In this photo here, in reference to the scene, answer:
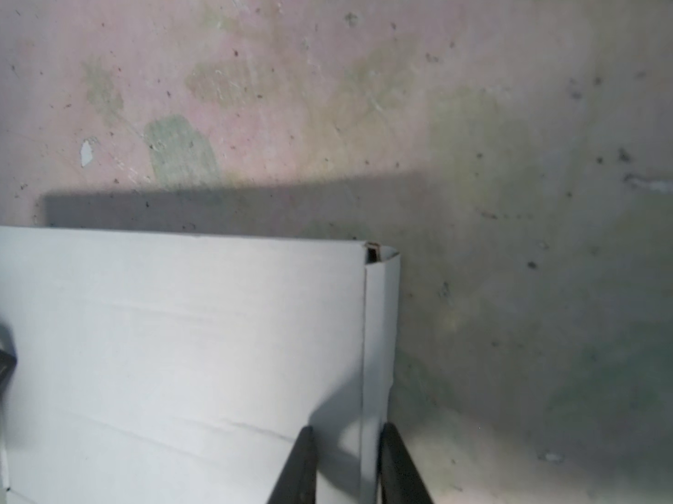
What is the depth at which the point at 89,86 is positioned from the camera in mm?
160

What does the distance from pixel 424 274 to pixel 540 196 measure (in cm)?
4.0

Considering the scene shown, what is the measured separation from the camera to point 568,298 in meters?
0.089

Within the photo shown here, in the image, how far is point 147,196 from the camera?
0.494 ft

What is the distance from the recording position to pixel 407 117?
103 millimetres

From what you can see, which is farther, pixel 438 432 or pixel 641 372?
pixel 438 432

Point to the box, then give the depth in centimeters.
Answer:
(181, 356), 11.1 centimeters

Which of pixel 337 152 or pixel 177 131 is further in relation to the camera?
pixel 177 131

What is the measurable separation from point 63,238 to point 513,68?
17.5 centimetres

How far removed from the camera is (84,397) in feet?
0.441

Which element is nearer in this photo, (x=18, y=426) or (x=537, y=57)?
(x=537, y=57)

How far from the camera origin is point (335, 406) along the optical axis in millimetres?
90

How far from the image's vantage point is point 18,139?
18.7 cm

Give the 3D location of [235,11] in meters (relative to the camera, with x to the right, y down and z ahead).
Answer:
(-0.039, -0.087, 0.124)

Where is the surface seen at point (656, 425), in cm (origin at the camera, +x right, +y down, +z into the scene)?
(9.0, 4.5, 8.3)

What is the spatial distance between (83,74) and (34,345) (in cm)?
12.4

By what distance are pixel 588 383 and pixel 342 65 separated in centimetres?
12.2

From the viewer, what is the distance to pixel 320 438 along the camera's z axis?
0.092m
